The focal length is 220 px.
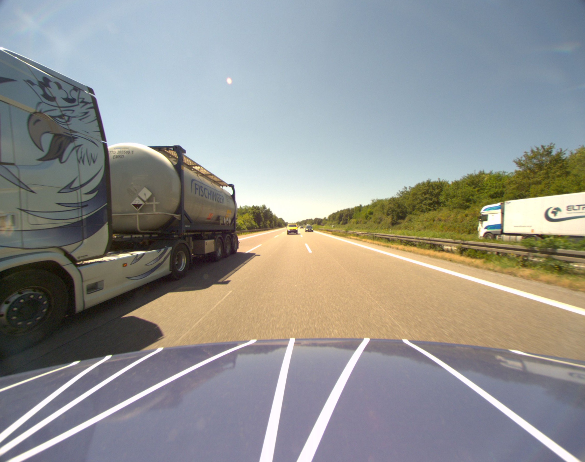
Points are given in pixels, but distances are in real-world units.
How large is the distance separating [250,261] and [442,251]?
9.51 meters

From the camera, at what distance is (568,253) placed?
6082 millimetres

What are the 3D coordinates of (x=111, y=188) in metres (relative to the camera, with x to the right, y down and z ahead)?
(-3.38, -0.79, 4.10)

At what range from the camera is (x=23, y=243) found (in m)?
2.79

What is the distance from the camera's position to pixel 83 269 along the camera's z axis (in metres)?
3.70

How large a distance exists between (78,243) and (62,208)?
23.0 inches

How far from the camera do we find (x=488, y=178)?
4864cm

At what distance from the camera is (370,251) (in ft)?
42.6

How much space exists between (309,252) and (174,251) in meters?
8.17

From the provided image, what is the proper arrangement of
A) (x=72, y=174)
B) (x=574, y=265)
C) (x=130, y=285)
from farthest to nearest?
(x=574, y=265), (x=130, y=285), (x=72, y=174)

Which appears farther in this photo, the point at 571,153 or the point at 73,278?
the point at 571,153

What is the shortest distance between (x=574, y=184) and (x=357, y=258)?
33.4 meters

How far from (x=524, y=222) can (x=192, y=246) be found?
25.0m

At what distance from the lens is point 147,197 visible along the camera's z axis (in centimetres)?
582

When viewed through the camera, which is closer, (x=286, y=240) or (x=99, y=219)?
(x=99, y=219)

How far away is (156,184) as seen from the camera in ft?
19.6

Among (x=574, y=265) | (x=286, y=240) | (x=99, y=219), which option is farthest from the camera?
(x=286, y=240)

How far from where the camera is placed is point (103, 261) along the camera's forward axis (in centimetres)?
395

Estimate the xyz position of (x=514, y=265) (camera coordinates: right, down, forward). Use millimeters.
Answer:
(7309, 1136, 7228)

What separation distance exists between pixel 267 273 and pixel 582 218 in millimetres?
21173

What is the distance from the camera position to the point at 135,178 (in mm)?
5888

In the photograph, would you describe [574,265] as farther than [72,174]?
Yes

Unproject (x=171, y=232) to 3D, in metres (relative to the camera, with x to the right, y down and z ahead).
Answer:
(-3.96, 0.06, 7.18)
